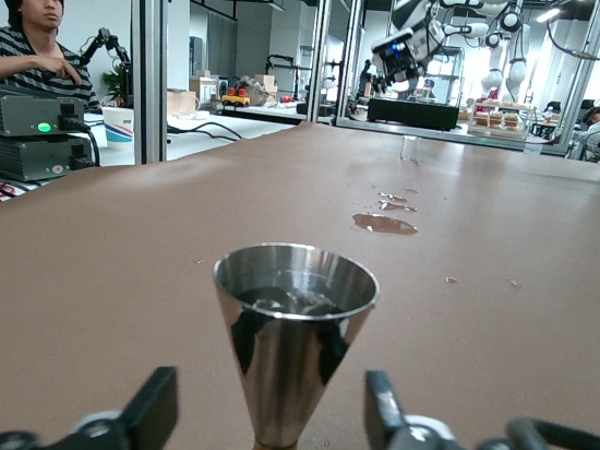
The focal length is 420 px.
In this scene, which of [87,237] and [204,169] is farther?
[204,169]

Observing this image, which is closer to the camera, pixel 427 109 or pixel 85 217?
pixel 85 217

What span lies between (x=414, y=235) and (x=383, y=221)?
0.057 metres

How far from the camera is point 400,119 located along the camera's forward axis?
7.736 ft

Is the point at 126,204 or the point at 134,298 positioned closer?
the point at 134,298

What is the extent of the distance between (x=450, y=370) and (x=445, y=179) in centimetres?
72.7

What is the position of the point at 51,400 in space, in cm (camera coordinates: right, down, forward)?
(-13.2, 9.3, 21.8)

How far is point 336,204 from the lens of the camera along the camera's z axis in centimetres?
64.8

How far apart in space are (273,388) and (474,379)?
0.683ft

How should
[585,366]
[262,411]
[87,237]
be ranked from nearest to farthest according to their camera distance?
1. [262,411]
2. [585,366]
3. [87,237]

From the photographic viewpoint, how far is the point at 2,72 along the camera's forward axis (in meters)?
1.415

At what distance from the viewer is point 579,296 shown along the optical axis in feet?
1.373

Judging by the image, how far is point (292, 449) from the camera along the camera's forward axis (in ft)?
0.454

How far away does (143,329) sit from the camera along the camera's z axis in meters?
0.288

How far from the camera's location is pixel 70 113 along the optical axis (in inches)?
25.59

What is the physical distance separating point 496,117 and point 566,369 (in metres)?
2.462

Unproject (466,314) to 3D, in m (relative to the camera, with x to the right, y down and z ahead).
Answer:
(0.143, 0.076, 0.360)

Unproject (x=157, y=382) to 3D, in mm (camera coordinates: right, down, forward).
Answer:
(-47, 52, 138)

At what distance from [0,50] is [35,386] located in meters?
1.840

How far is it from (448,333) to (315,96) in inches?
62.51

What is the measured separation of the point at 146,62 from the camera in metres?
0.651

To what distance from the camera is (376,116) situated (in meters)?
2.370

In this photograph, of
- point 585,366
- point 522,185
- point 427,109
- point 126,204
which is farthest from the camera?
point 427,109
